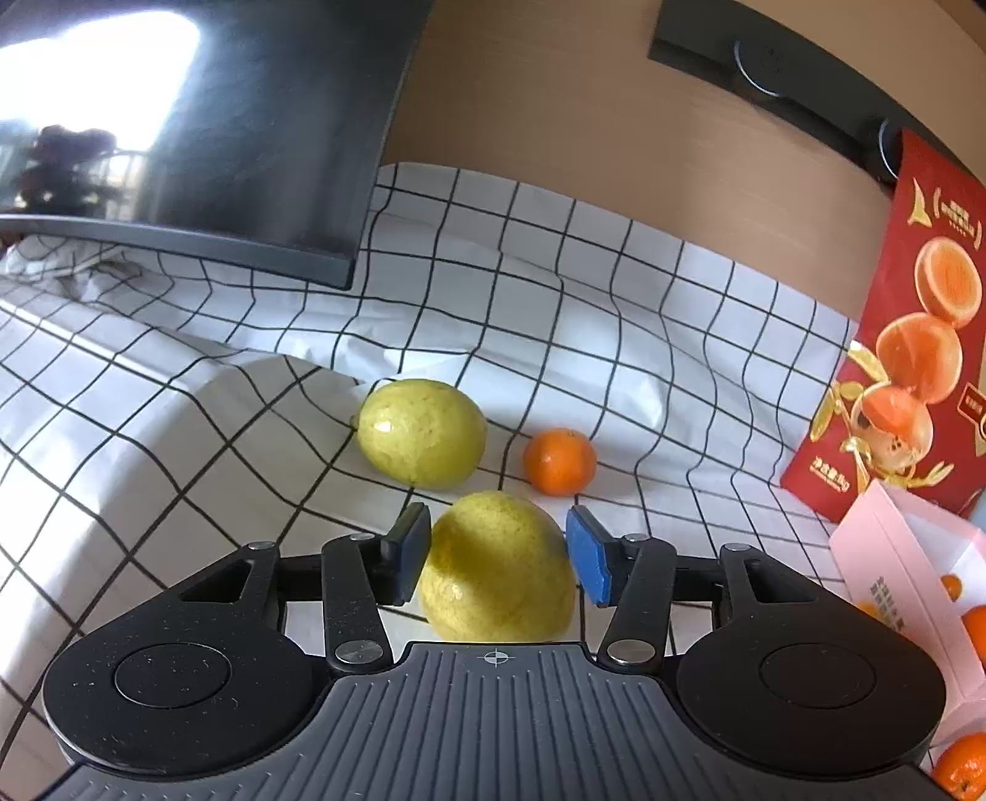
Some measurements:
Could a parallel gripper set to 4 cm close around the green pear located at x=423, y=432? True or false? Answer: false
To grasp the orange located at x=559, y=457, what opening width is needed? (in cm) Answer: 4.2 cm
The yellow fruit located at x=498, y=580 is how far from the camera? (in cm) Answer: 13.5 cm
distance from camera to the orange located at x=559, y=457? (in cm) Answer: 25.8 cm
